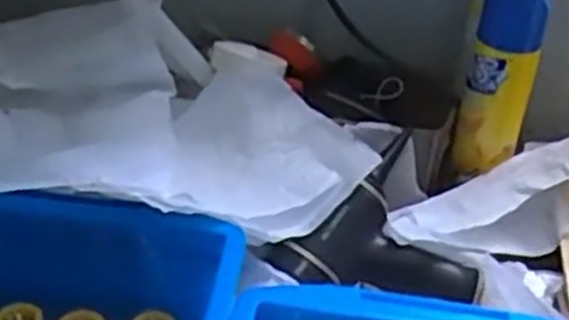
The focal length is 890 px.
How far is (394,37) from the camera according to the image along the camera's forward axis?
0.792 m

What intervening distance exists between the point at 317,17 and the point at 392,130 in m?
0.143

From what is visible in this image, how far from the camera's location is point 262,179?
688 millimetres

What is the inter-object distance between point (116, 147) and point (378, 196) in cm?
20.2

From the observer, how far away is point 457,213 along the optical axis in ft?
2.299

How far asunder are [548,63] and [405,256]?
0.263 m

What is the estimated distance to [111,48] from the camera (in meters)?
0.708

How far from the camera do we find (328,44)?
807 millimetres

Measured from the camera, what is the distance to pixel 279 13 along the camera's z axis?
804 millimetres

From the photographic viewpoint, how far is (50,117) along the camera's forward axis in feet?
2.376

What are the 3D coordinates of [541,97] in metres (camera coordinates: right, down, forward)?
(0.241, -0.058, 0.825)

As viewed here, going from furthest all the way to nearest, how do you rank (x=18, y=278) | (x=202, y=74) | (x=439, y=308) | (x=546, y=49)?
(x=546, y=49) > (x=202, y=74) > (x=18, y=278) > (x=439, y=308)

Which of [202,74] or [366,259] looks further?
[202,74]

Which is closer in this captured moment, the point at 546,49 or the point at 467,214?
the point at 467,214

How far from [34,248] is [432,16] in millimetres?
387

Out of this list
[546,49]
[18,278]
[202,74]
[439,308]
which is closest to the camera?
[439,308]

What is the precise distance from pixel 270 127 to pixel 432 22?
0.186 m

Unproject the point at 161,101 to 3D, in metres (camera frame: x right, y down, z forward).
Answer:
(-0.095, -0.045, 0.693)

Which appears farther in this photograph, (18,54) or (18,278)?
(18,54)

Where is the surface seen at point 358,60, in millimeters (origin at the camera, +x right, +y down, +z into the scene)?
(66, -90, 800)

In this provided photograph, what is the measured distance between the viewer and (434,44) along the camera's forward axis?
789 millimetres

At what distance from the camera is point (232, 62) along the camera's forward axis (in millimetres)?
733

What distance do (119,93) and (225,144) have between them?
10.3 centimetres
